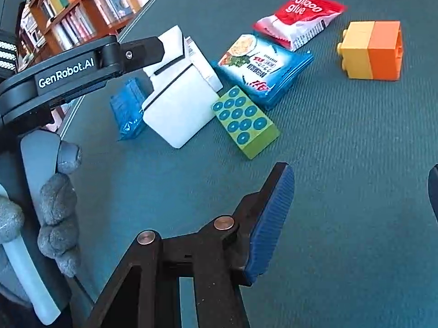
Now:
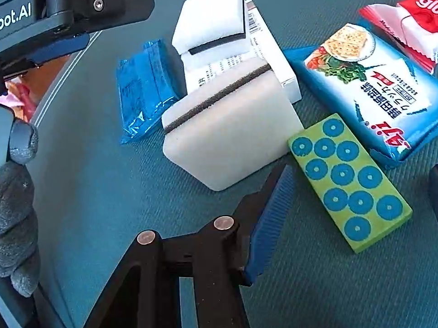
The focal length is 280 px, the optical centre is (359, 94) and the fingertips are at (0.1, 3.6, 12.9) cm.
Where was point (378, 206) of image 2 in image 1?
[254, 124]
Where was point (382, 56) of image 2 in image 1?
[260, 47]
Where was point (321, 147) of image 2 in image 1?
[227, 103]
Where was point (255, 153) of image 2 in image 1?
[195, 116]
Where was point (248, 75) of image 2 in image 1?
[182, 71]
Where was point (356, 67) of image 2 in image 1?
[245, 57]
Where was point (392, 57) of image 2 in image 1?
[265, 46]
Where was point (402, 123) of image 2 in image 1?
[266, 78]
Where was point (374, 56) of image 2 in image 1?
[255, 48]
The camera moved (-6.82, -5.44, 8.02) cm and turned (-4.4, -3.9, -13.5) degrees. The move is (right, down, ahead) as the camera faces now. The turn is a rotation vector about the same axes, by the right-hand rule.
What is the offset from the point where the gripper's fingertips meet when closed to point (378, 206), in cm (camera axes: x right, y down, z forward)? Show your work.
Same point in image 1: (254, 124)
Lens distortion: small
With the camera's turn undone = (254, 124) rotated by (4.4, 3.9, 13.5) degrees = (274, 80)
Parallax in y = 80 - 206 = -126 px
Pixels from centre = 80 - 94 = -14 px
Depth = (focal length * move down - pixels from centre * move ahead) / parallax = (280 * (-5.44) - (-14) * 8.02) / (-126) = (-1523.2 - (-112.28)) / (-126) = -1410.92 / (-126) = 11.2 cm
Right of the camera: about 0.8 cm
Down from the camera: about 4.8 cm
From the fingertips = (right, down, depth) - fingertips = (0.8, 4.8, 11.2) - (0.1, 3.6, 12.9) = (0.7, 1.2, -1.7) cm
Between the fingers? yes
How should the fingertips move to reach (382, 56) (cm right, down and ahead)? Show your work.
Same point in image 1: (260, 47)
Lens distortion: too large to triangulate
Estimated depth: about 14.8 cm
Right of the camera = (x - centre x) * depth / focal length = (382 - 359) * 14.8 / 280 = 1.2 cm
Down from the camera = (y - centre y) * depth / focal length = (56 - 94) * 14.8 / 280 = -2.0 cm
From the fingertips = (right, down, depth) - fingertips = (1.2, -2.0, 14.8) - (0.1, 3.6, 12.9) = (1.1, -5.6, 1.9) cm
Between the fingers? no
